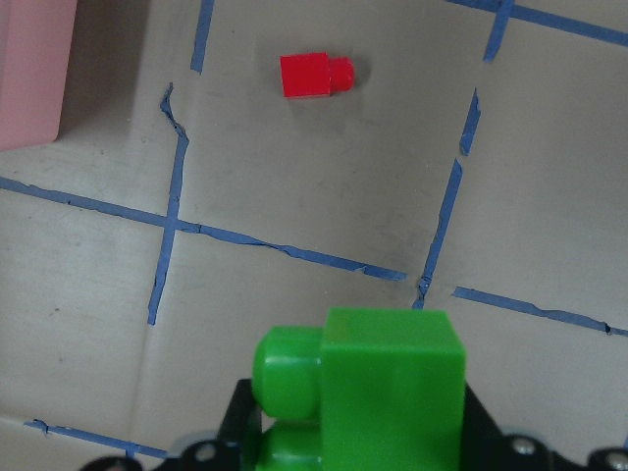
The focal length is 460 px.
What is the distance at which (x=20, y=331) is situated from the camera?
443mm

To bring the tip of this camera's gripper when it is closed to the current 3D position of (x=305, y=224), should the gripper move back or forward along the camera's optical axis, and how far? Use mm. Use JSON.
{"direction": "forward", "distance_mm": 251}

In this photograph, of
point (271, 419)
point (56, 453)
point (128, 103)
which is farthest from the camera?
point (56, 453)

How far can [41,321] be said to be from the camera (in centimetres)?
44.1

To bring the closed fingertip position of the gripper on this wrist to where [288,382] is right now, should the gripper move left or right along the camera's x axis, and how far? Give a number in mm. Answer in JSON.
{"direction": "left", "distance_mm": 20}

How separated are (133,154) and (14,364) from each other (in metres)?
0.248

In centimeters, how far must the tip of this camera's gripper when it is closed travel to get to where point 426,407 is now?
4.2

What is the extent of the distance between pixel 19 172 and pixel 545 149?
46.5cm

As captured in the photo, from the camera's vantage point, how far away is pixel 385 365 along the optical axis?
4.85 inches

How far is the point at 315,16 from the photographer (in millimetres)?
375

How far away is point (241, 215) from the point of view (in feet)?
1.351

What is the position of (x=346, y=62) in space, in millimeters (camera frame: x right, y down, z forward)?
(24, -136, 359)

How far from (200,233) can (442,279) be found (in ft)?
0.736

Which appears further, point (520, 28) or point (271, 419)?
point (520, 28)

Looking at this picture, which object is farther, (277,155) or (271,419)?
(277,155)

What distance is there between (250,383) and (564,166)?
355 millimetres

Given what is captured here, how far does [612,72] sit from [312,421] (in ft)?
1.284

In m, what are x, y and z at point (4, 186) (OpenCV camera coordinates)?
(-0.285, -0.044, 0.415)

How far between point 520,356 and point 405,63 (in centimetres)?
28.7

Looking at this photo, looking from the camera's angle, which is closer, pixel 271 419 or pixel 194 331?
pixel 271 419

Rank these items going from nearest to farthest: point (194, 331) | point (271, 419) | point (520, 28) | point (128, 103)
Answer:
point (271, 419), point (520, 28), point (128, 103), point (194, 331)

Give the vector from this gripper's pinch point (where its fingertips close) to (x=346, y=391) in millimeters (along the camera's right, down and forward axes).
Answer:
(-3, -15, -35)

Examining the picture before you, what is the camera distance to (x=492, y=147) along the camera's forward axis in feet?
1.284

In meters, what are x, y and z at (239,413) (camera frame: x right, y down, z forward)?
(-0.021, 0.050, 0.129)

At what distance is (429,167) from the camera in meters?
0.396

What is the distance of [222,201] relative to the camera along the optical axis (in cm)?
41.0

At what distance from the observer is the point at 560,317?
0.420 metres
